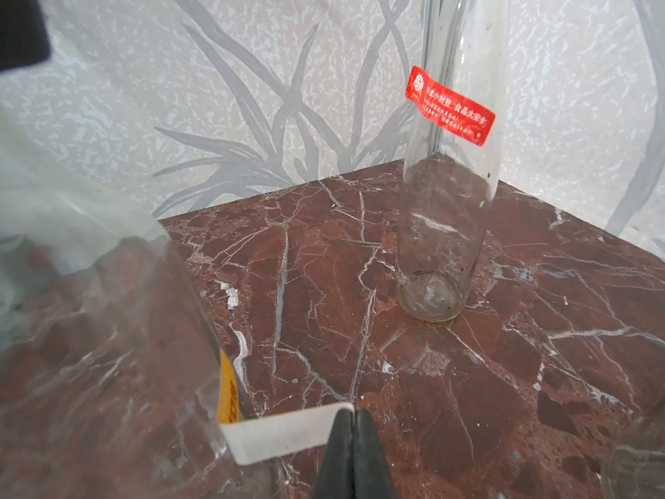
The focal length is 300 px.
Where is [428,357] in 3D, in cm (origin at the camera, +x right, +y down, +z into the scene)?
(8.6, 9.0, 25.8)

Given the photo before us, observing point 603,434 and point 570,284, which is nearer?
point 603,434

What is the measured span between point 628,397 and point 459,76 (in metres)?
0.259

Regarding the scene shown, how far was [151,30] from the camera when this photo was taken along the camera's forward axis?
0.427 metres

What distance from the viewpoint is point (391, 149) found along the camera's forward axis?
667 mm

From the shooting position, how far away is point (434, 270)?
0.829ft

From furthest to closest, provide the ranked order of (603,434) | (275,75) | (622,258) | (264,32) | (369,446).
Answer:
(275,75) → (264,32) → (622,258) → (603,434) → (369,446)

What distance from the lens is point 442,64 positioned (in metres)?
0.185

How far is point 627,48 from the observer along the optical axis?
33.1cm

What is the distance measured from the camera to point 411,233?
0.252 meters

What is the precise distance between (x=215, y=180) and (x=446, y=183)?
456mm

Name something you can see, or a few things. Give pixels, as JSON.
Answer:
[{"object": "label", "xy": [285, 432]}]

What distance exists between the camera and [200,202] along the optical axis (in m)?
0.560

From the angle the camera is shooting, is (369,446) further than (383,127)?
No

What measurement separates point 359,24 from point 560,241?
46.0 cm

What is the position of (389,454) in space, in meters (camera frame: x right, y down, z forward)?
(0.041, 0.134, 0.204)

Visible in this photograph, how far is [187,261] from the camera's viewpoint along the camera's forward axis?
39.2 cm

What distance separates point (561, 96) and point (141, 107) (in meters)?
0.615
